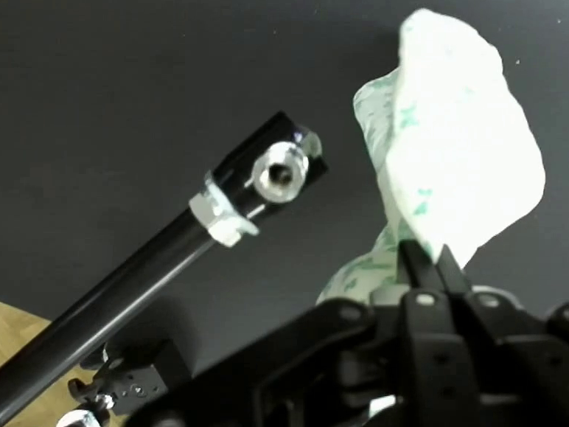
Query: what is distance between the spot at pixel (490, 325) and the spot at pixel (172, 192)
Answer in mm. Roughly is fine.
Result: 332 millimetres
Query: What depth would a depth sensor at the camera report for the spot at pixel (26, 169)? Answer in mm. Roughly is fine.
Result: 442 millimetres
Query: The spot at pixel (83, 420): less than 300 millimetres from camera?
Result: No
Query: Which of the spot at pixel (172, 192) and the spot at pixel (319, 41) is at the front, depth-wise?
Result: The spot at pixel (319, 41)
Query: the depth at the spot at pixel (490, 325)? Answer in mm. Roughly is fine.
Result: 113 millimetres
